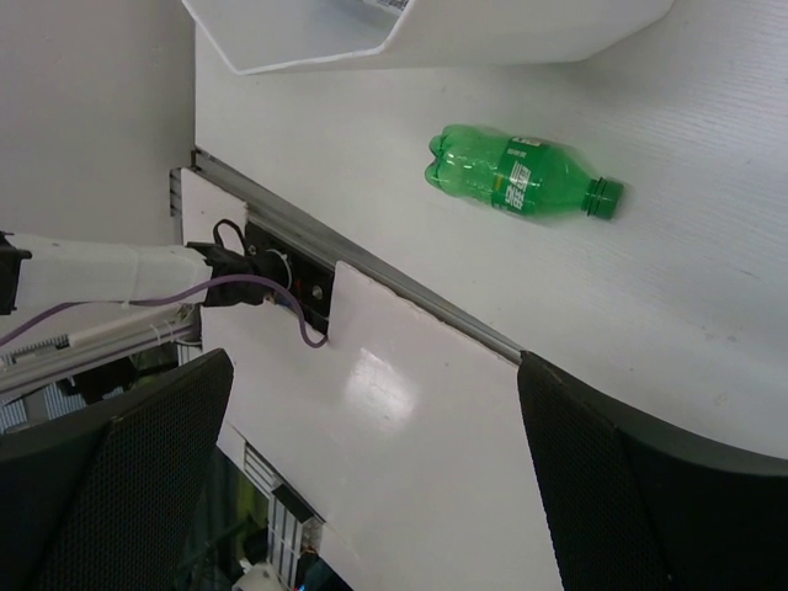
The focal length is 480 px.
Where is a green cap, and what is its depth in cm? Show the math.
Pixel: (603, 196)
Endpoints: (597, 216), (609, 180)
Span in the image = √((609 - 597)² + (216 - 180)²) = 38 px
True span ≈ 2.9 cm
Depth = focal length · true span / span in the image = 480 · 2.9 / 38 = 36.6 cm
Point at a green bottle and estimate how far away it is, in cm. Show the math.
Pixel: (518, 175)
Endpoints: (437, 157), (620, 197)
Span in the image = √((620 - 437)² + (197 - 157)²) = 187 px
True span ≈ 15.2 cm
Depth = focal length · true span / span in the image = 480 · 15.2 / 187 = 39.0 cm
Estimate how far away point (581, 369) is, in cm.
45.4
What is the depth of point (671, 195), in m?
0.36
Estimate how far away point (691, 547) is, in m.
0.06
